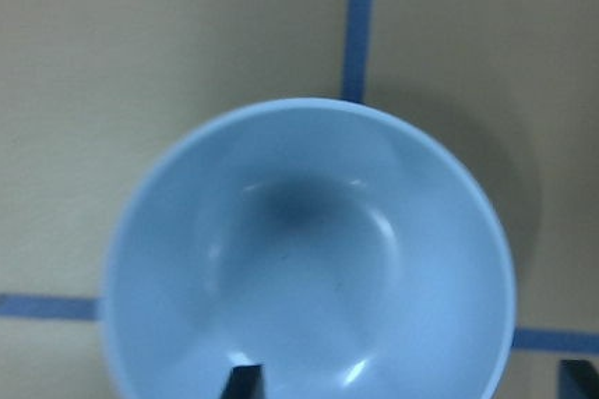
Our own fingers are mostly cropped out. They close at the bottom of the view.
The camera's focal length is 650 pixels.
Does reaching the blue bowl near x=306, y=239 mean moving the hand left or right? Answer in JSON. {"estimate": "left"}
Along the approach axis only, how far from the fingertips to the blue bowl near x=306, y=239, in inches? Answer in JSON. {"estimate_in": 4.1}
